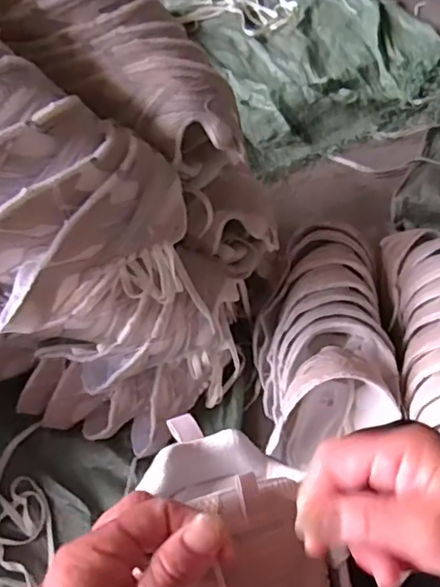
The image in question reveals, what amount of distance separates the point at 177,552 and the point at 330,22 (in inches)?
52.69

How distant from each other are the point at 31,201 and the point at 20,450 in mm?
453

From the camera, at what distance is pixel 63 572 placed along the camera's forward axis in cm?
23.4

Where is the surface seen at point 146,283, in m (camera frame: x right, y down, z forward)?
(-0.075, -0.007, 0.645)

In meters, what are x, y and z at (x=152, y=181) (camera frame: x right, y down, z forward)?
(-0.059, -0.101, 0.570)

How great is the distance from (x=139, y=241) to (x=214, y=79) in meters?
0.190

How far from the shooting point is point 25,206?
20.09 inches

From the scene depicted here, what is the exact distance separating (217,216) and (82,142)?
193 millimetres

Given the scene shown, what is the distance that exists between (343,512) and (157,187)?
407 mm

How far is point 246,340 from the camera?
83.6 cm

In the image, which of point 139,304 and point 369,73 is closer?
point 139,304

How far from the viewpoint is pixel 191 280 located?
66.7 cm

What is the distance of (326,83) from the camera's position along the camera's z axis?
114.1 centimetres

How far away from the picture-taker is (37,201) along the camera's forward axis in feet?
1.685

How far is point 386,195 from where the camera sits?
1.021m

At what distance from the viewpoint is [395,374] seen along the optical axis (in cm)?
71.7

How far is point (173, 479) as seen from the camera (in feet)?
1.091

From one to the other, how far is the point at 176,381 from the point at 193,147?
0.297 m

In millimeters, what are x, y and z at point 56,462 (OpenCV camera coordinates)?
(-225, 242, 813)
